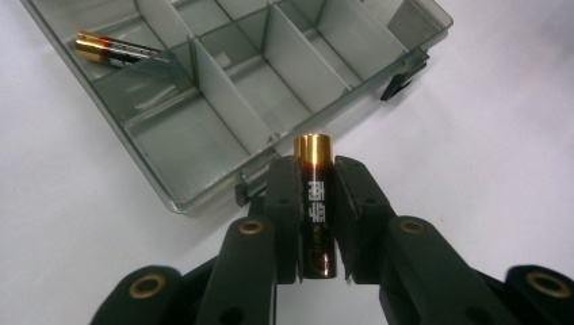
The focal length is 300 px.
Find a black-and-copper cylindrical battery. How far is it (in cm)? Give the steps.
Pixel: (313, 146)
Edges: (312, 134), (322, 277)
Size in the image = √((322 - 312)² + (277 - 134)²) = 143 px
Real size ≈ 4.5 cm
Distance from the camera = focal length · real size / size in the image = 300 · 4.5 / 143 = 9.4 cm
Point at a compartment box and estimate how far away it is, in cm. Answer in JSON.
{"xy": [264, 64], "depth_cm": 18.9}
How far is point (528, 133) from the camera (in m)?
0.230
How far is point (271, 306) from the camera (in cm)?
5.1
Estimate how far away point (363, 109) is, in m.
0.198
